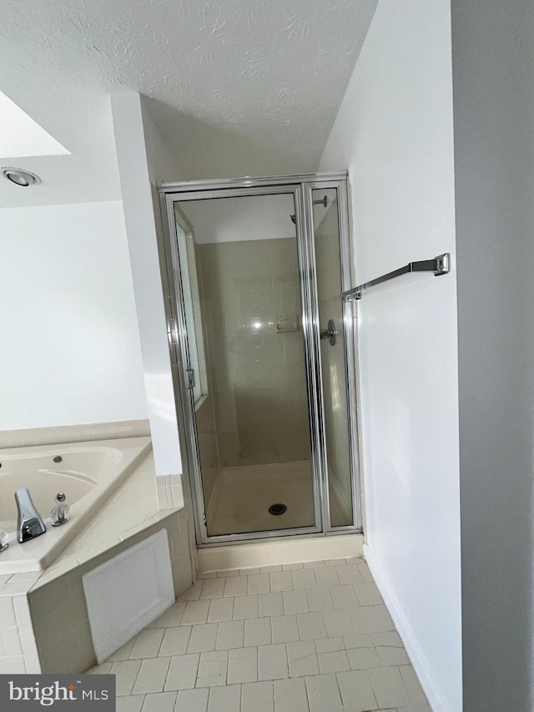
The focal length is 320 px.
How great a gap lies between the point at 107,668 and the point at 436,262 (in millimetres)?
1754

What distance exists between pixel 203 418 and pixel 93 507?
26.5 inches

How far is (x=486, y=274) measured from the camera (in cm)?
73

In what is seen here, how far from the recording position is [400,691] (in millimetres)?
1060

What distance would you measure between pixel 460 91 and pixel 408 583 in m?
1.47

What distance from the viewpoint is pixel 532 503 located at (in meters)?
0.70

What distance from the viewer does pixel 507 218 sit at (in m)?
0.69

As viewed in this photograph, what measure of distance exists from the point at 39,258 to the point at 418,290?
8.14 ft

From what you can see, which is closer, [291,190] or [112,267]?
[291,190]

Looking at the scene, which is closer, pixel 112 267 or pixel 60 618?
pixel 60 618

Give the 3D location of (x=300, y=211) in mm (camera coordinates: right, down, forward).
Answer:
(166, -709, 1584)

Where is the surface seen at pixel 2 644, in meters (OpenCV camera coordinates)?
(-0.86, 0.94, 1.05)

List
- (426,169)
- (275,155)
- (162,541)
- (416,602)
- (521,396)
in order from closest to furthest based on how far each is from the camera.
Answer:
(521,396) → (426,169) → (416,602) → (162,541) → (275,155)

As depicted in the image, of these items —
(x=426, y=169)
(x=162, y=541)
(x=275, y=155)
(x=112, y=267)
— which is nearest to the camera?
(x=426, y=169)

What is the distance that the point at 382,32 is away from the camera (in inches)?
39.3

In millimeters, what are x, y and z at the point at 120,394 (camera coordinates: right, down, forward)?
(-1090, 286, 2400)

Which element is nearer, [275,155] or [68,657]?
[68,657]

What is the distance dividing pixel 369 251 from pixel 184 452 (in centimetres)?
124

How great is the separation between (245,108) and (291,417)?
69.4 inches

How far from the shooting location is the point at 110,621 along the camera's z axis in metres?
1.25

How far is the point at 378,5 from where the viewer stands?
100 cm

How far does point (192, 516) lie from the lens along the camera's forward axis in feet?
5.38

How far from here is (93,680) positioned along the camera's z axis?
114 cm
